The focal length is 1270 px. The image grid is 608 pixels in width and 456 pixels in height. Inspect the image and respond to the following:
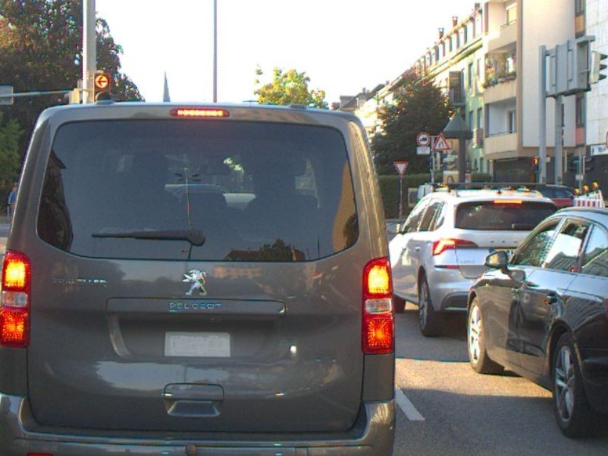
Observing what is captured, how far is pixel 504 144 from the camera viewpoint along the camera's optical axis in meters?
69.9

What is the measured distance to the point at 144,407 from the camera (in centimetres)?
546

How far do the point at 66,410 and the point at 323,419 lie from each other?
1114 mm

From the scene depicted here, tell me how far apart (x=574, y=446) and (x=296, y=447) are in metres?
3.08

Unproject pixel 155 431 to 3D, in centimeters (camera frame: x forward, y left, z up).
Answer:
(548, 64, -84)

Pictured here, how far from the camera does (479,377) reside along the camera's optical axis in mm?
10786

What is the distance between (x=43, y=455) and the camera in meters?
5.43

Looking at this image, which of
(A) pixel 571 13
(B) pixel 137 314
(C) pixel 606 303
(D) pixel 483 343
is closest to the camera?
(B) pixel 137 314

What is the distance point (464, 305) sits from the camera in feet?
43.8

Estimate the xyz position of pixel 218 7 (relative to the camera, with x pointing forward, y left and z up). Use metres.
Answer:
(55.73, 3.81, 9.33)

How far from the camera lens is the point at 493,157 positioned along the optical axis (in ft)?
238

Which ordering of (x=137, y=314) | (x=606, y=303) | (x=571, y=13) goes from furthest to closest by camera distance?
(x=571, y=13), (x=606, y=303), (x=137, y=314)

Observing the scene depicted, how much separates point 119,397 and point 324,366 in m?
0.90

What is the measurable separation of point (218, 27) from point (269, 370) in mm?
51370

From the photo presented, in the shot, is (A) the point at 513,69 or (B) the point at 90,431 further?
(A) the point at 513,69

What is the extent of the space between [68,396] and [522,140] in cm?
6353

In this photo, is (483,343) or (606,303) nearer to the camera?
(606,303)

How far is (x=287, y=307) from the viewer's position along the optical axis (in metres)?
5.49

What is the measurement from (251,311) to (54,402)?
37.0 inches

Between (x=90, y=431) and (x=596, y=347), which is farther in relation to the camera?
(x=596, y=347)

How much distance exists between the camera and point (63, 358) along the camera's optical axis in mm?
5510

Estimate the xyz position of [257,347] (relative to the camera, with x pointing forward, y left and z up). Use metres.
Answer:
(5.48, 0.20, -0.49)

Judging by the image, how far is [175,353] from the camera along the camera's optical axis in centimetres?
550
